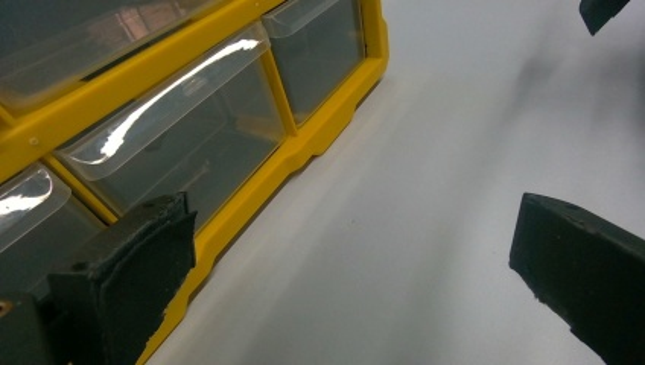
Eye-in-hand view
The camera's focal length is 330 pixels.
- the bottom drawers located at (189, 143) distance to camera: 17 centimeters
